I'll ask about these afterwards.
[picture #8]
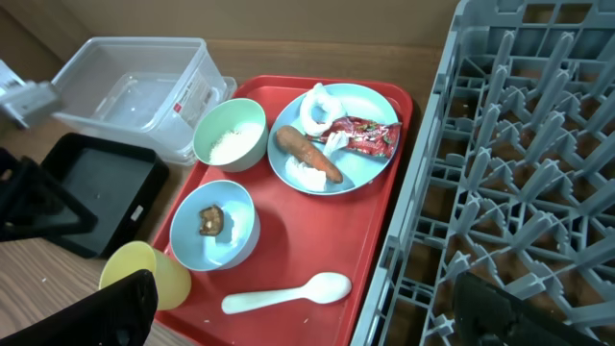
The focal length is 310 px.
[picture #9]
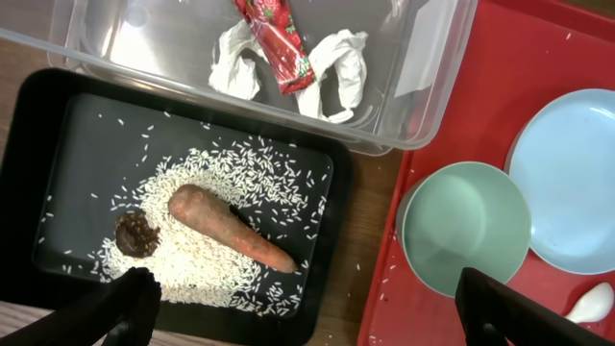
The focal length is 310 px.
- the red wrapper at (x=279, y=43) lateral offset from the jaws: Left: 24 millimeters.
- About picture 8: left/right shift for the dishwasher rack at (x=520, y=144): Right: 252 millimeters.
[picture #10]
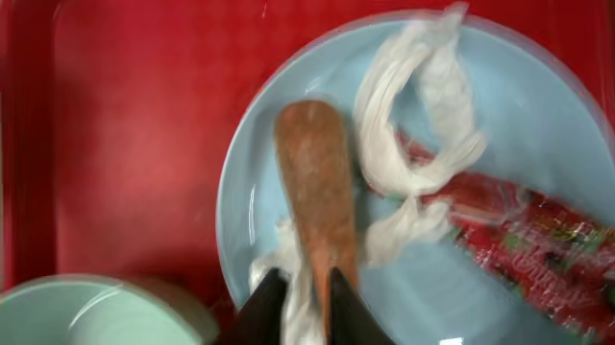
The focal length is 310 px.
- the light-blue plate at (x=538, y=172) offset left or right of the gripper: Right: 114 millimeters.
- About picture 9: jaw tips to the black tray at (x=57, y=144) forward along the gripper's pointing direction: 186 millimeters.
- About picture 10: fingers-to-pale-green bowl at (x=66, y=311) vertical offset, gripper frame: Down: 51 millimeters.
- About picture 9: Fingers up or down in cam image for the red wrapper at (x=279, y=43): Up.
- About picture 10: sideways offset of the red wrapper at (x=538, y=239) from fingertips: Right: 107 millimeters.
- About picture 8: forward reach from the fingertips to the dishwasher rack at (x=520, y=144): 275 millimeters.
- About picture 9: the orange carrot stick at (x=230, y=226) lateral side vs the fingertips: Left.
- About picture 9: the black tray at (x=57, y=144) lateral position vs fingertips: Left: 222 millimeters.
